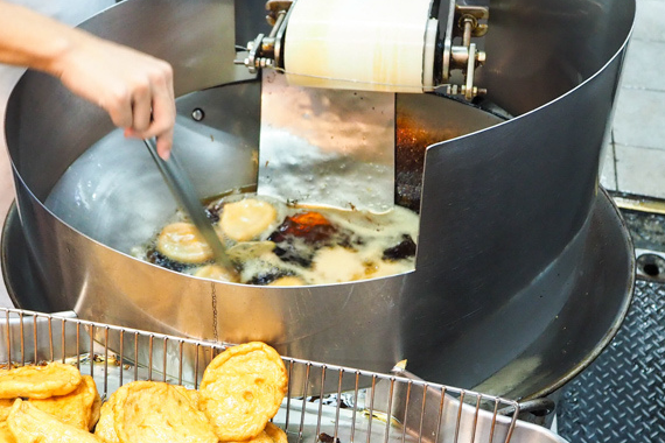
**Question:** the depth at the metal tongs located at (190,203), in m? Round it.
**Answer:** 1.38 metres.

